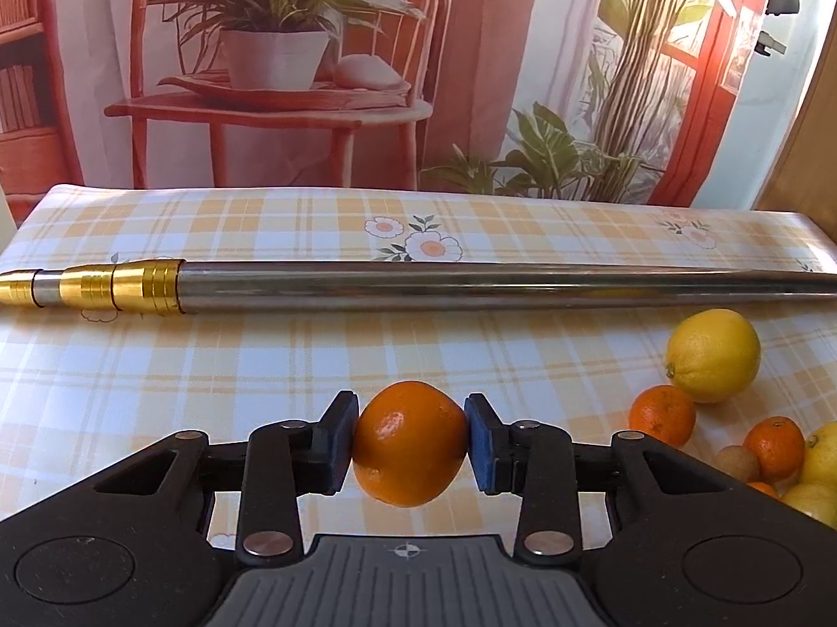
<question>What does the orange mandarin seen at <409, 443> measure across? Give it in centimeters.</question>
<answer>3.2 centimeters</answer>
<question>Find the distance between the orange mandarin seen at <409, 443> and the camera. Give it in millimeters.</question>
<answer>122 millimeters</answer>
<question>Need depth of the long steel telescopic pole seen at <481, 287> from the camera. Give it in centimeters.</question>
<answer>26.2 centimeters</answer>
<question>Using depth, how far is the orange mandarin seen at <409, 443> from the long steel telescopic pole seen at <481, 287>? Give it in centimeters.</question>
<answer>15.2 centimeters</answer>
